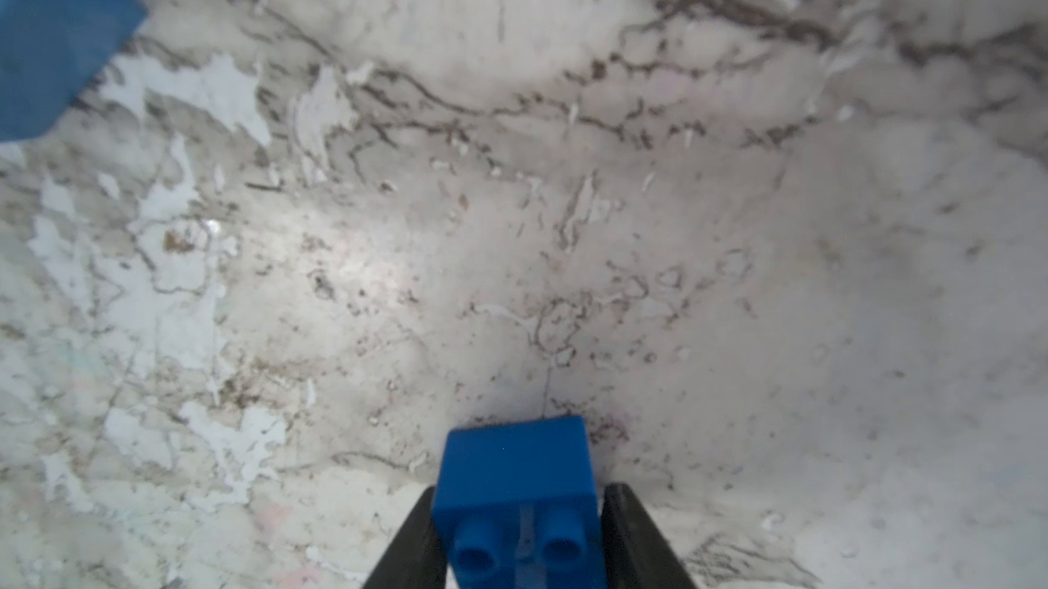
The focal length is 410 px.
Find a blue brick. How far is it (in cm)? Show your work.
Location: (514, 506)
Endpoints: (439, 534), (597, 515)
Span in pixels = √((597 − 439)² + (534 − 515)²) = 159 px
Actual span ≈ 3.2 cm
Distance from the camera = focal length × actual span / span in pixels = 410 × 3.2 / 159 = 8.3 cm
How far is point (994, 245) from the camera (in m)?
0.075
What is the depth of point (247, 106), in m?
0.068
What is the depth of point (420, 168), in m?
0.071
